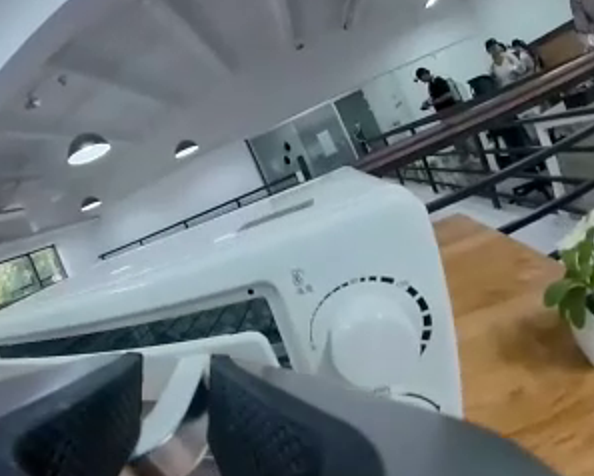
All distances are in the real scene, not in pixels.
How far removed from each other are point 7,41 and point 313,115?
17.784 feet

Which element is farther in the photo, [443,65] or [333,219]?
[443,65]

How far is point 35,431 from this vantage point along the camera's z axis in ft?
0.15

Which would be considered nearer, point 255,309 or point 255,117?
point 255,309

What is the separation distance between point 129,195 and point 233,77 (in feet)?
10.96

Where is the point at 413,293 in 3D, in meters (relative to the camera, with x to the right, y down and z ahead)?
(0.050, 0.024, 0.136)

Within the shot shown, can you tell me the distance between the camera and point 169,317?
16.2 centimetres

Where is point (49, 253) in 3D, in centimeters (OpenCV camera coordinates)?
(-485.2, 42.5, 462.5)

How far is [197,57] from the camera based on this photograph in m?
4.22

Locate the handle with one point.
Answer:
(179,425)

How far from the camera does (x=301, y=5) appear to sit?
399.4 cm

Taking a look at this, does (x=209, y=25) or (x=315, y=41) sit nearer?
(x=209, y=25)

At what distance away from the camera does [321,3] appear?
13.635 feet

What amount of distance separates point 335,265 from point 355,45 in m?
6.25

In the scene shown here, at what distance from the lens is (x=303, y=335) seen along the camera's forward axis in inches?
5.77

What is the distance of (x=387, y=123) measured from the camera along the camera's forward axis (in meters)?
5.52

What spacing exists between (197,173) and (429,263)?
622.3 cm

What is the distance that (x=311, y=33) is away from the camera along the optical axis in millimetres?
4984
